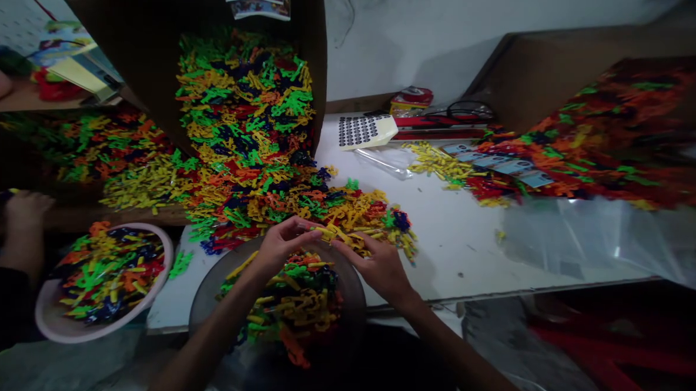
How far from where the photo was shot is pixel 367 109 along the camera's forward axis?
111.3 centimetres

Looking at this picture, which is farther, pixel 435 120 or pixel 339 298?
pixel 435 120

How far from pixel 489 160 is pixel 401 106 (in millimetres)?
544

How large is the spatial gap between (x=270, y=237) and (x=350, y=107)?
1.146 meters

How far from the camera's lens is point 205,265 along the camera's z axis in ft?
1.450

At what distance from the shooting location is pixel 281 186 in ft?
1.823

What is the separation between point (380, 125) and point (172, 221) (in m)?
0.988

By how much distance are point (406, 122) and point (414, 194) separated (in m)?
0.471

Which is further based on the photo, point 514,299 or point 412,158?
point 514,299

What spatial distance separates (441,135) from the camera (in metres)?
0.964

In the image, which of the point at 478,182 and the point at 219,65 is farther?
the point at 478,182

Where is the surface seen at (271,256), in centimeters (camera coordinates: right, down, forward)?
(-11.4, 12.0, 26.0)

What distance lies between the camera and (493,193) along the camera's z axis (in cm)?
74.7

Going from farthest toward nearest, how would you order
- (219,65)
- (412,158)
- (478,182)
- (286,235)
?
(412,158) → (478,182) → (219,65) → (286,235)

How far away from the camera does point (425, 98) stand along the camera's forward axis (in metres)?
1.027

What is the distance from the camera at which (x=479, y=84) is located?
113.0 centimetres

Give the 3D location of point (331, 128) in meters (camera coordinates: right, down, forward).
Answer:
(-0.098, -0.487, 0.990)

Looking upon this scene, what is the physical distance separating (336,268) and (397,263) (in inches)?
8.64

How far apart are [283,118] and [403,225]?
62.1cm

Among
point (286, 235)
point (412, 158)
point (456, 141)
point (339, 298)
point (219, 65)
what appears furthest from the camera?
point (456, 141)

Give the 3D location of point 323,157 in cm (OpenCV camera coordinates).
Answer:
(-11.9, -23.3, 83.6)

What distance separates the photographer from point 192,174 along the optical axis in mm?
572

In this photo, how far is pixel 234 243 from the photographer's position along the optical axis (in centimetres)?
49.1
